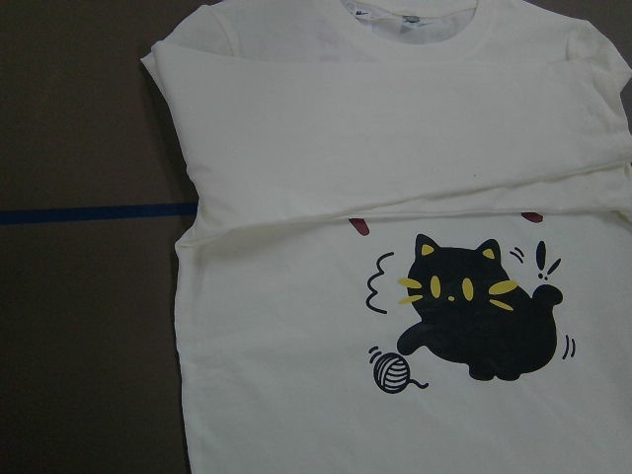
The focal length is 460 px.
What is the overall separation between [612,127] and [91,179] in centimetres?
51.2

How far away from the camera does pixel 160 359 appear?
1.087ft

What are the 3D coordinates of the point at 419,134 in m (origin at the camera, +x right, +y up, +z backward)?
(0.096, 0.098, -0.429)

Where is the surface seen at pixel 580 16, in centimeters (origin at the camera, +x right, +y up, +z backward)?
(29.8, 25.3, -51.6)

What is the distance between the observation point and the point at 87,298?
0.329m

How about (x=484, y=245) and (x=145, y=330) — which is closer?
(x=145, y=330)

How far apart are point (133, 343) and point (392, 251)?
8.49 inches

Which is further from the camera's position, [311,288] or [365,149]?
[365,149]

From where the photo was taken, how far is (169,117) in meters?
0.376

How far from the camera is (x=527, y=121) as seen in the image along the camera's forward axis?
46.3cm

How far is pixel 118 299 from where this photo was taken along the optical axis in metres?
0.334

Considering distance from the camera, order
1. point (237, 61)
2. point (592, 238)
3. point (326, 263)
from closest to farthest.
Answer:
point (326, 263) < point (237, 61) < point (592, 238)

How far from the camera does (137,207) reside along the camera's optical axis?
35.3 cm

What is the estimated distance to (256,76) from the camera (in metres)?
0.402

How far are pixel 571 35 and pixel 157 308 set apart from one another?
51.4cm

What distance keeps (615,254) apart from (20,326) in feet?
1.694

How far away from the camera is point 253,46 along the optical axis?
0.409 meters

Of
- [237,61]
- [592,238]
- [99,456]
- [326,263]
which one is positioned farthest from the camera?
[592,238]

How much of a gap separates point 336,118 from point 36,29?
255 mm

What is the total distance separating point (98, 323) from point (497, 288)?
1.070 feet

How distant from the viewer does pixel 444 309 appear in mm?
391

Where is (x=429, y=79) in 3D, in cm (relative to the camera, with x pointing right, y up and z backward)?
(10.9, 15.6, -44.7)

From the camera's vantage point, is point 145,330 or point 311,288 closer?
point 145,330
